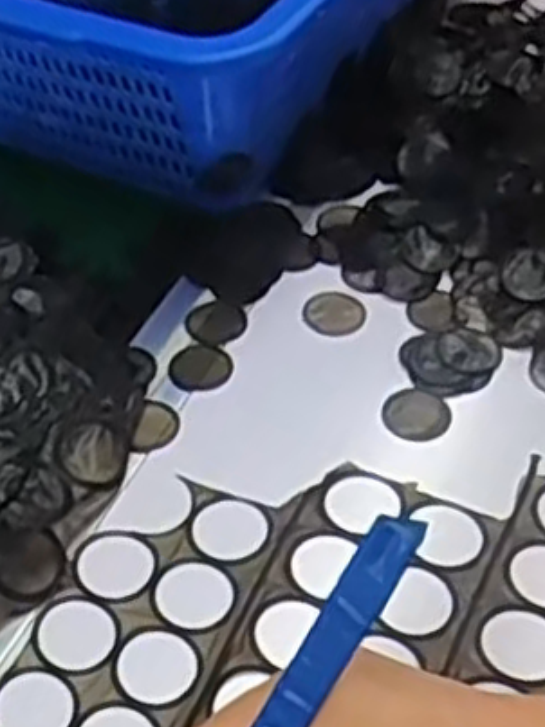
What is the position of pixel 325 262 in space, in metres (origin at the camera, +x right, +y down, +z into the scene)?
(0.025, -0.047, 0.559)

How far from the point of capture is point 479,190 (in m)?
0.571

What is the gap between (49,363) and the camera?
1.562 feet

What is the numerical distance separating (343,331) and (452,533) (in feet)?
0.383

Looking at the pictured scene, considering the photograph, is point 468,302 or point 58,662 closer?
point 58,662

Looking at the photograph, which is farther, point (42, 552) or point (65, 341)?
point (65, 341)

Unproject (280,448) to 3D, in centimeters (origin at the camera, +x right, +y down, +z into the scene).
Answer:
(0.3, 3.5, 48.0)

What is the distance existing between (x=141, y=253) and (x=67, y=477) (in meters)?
0.147

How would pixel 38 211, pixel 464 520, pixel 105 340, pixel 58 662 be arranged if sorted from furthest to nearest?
pixel 38 211 > pixel 105 340 > pixel 464 520 > pixel 58 662

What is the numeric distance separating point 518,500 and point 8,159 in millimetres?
323

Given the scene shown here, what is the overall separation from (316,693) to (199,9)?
508 mm

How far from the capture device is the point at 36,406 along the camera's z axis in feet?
1.511

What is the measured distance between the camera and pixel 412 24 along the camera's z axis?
648mm

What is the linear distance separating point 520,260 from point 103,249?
7.65 inches

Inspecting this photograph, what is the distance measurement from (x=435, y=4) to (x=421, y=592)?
0.379 meters

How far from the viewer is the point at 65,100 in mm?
552

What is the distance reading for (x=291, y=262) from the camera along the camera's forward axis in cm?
56.0

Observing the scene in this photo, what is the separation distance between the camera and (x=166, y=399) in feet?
1.639

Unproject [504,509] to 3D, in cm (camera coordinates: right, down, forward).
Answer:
(9.0, 5.8, 46.1)

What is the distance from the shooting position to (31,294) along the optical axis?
503 millimetres

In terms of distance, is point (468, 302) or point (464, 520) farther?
point (468, 302)

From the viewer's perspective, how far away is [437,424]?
19.29 inches

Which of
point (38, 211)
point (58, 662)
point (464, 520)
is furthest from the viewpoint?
point (38, 211)
